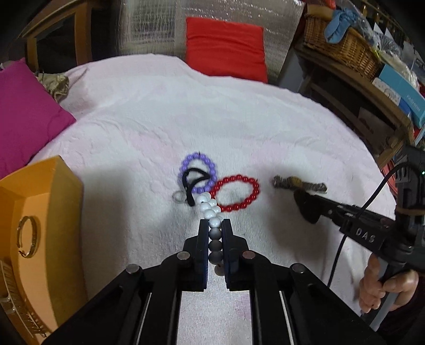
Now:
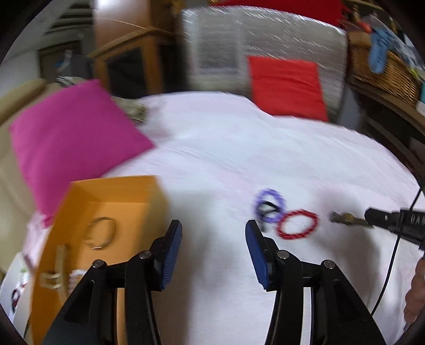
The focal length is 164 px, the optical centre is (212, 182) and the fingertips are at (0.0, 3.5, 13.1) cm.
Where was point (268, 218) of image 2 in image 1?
[197, 188]
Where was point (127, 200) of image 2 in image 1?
[41, 191]
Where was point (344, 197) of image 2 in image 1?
[289, 159]
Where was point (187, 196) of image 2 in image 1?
[102, 173]
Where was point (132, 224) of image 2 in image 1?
[44, 219]
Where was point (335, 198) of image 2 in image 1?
[277, 160]
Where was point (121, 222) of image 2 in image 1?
[39, 218]
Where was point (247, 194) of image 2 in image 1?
[170, 161]
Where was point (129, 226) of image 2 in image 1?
[43, 222]
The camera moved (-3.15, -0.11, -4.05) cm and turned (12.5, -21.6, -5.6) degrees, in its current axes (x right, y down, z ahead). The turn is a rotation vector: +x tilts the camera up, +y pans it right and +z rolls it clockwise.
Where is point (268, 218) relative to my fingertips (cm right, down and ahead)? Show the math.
In image 1: (197, 188)
Lens distortion: too large to triangulate
Estimated depth ≈ 23.7 cm
Right of the camera ≈ 8.7 cm
Down from the camera ≈ 5.6 cm
From the fingertips = (right, down, depth) − fingertips = (8.7, 5.6, 23.7) − (0.0, 3.5, 13.1) = (8.7, 2.1, 10.6) cm
Would closing now pinch that exact spot? no
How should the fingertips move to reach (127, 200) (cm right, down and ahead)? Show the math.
In image 1: (41, 191)
Lens distortion: too large to triangulate
Estimated depth ≈ 25.6 cm
Right of the camera ≈ -14.8 cm
Down from the camera ≈ 3.1 cm
From the fingertips = (right, down, depth) − fingertips = (-14.8, 3.1, 25.6) − (0.0, 3.5, 13.1) = (-14.8, -0.4, 12.5) cm
Would closing now pinch that exact spot? no
